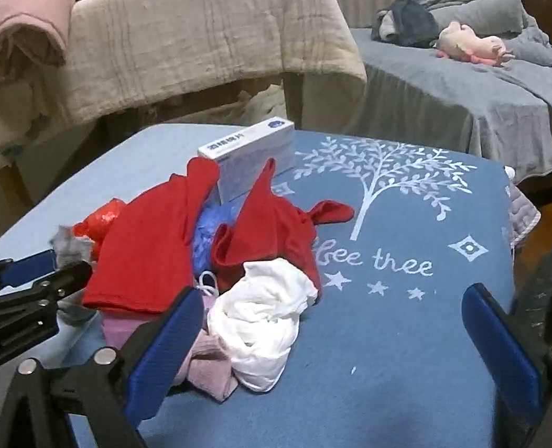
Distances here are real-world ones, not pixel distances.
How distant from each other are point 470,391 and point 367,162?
0.863 feet

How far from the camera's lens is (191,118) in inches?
79.26

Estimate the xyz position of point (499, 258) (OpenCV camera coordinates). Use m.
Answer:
(0.174, 0.032, 0.209)

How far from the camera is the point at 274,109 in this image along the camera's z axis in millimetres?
1966

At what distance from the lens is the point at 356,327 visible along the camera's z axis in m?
0.194

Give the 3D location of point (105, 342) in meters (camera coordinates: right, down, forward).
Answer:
(-0.131, 0.090, 0.205)

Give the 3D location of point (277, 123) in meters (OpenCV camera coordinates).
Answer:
(0.000, -0.104, 0.326)

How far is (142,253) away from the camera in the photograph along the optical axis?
0.680ft

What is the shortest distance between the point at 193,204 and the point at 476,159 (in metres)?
0.320

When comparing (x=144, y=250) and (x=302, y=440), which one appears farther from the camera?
(x=144, y=250)

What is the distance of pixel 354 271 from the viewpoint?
230mm

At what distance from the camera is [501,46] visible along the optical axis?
0.813 metres

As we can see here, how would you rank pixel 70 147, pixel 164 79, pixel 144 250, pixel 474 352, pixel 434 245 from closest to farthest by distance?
1. pixel 474 352
2. pixel 144 250
3. pixel 434 245
4. pixel 164 79
5. pixel 70 147

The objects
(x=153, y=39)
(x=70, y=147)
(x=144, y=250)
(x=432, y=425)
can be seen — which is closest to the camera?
(x=432, y=425)

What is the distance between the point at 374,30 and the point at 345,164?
5.115ft

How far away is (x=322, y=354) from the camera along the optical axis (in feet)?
0.600

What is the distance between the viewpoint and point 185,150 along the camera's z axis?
44.0 centimetres

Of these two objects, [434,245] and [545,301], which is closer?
[545,301]

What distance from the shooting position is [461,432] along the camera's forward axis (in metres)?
0.124

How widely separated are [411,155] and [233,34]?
1.505 ft

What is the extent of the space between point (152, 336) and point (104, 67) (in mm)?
681

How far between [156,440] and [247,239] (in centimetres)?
14.3

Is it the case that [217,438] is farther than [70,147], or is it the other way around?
[70,147]
